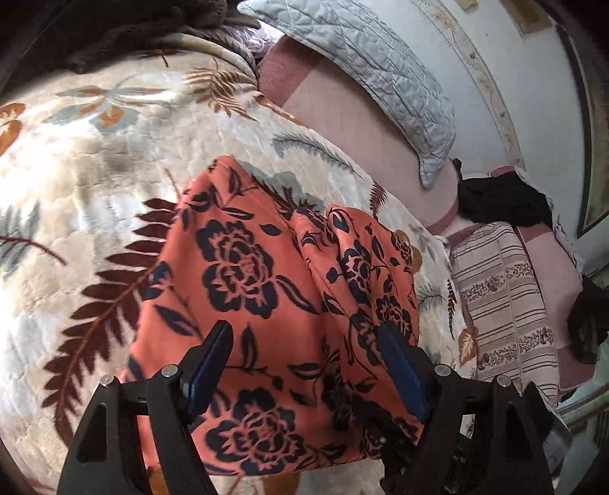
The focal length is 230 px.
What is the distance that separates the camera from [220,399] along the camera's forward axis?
12.1 cm

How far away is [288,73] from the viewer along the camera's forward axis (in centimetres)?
38.2

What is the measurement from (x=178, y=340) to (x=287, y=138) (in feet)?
1.154

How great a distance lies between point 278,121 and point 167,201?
0.290m

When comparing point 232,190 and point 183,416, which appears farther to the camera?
point 232,190

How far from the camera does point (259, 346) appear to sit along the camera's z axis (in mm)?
159

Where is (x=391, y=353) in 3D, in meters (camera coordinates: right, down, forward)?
(0.038, 0.040, 0.091)

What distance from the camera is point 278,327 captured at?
0.582 feet

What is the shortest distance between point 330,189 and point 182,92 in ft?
0.902

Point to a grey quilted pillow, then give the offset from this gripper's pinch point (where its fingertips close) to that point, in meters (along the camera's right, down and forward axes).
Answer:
(362, 72), offset (0.116, -0.407, 0.207)

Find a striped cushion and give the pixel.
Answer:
[506,301]

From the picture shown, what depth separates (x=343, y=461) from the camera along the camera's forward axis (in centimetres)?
15.0

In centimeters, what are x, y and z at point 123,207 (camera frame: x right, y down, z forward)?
(-14.2, -4.2, 14.0)

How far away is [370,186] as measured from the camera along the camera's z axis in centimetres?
50.7

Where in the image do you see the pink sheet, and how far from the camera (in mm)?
(354,126), 479 mm

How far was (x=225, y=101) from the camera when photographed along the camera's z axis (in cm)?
28.7

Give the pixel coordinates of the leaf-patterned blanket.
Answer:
(95, 160)

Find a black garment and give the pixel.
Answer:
(502,206)

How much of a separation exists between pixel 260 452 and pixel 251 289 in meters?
0.123

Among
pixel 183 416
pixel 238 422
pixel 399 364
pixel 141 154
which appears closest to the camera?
pixel 183 416

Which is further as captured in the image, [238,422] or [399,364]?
[238,422]

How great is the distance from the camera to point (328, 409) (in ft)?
0.569
